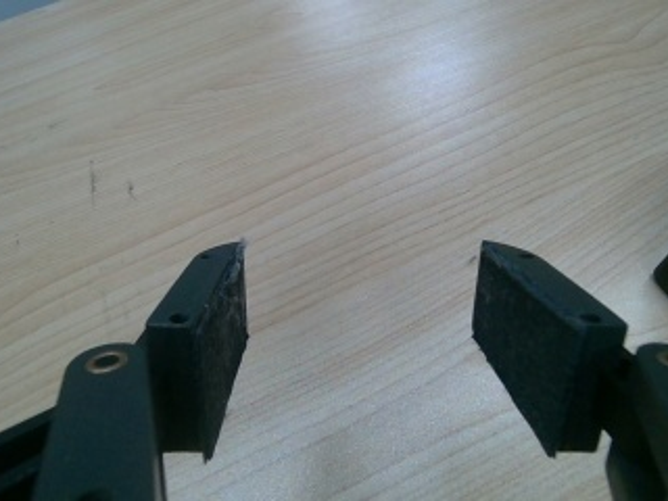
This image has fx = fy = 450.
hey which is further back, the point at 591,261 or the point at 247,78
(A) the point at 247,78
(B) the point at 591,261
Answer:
A
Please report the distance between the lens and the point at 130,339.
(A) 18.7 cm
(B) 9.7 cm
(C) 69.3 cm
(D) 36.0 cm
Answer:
A
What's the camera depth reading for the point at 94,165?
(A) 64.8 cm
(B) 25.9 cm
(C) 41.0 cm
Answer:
B
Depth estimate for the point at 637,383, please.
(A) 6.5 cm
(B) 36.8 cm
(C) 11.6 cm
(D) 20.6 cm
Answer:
A
